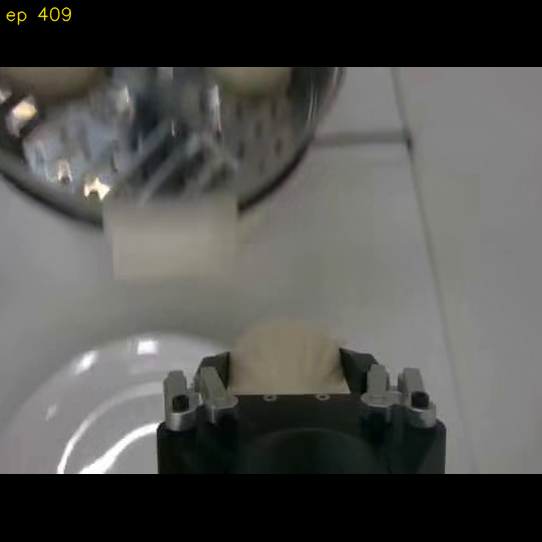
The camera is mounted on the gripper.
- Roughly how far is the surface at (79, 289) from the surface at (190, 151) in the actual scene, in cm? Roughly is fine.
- roughly 21 cm
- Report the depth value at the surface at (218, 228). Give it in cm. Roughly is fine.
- roughly 24 cm
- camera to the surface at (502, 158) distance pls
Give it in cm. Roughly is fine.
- roughly 37 cm
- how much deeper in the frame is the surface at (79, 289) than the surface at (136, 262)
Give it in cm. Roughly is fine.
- roughly 17 cm
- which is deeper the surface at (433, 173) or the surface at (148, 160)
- the surface at (433, 173)
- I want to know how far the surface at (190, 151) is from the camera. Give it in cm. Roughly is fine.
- roughly 30 cm
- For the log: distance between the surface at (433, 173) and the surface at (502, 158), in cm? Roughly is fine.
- roughly 11 cm
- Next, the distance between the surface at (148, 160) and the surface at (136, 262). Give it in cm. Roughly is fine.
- roughly 10 cm
